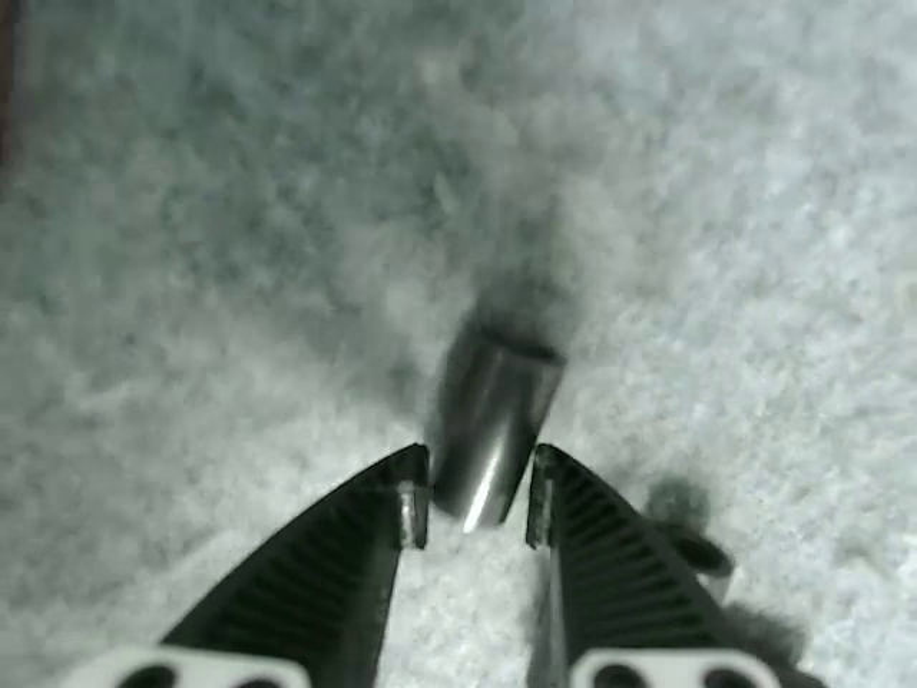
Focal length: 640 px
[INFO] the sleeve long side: 3.8 centimeters
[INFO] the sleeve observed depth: 12.0 centimeters
